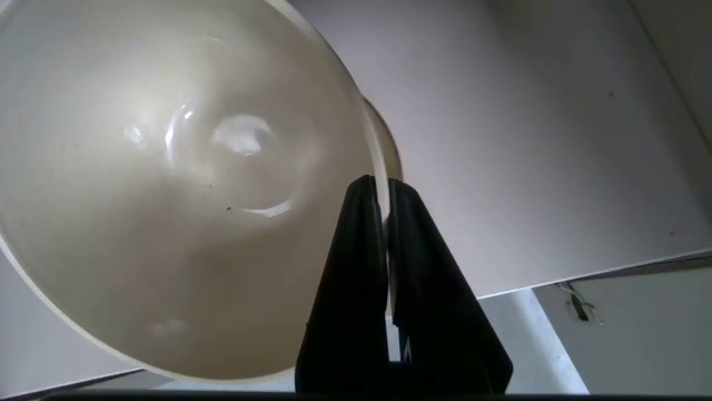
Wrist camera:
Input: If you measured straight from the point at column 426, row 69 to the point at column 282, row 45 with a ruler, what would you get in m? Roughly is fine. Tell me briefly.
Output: Estimated: 0.14 metres.
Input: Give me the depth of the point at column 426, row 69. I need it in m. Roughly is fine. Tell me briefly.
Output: Estimated at 0.25 metres.
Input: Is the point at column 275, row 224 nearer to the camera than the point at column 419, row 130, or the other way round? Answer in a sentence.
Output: It looks like the point at column 275, row 224 is nearer.
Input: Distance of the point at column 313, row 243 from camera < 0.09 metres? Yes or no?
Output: No.
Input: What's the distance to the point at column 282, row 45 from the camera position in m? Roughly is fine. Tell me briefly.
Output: Depth: 0.14 metres.
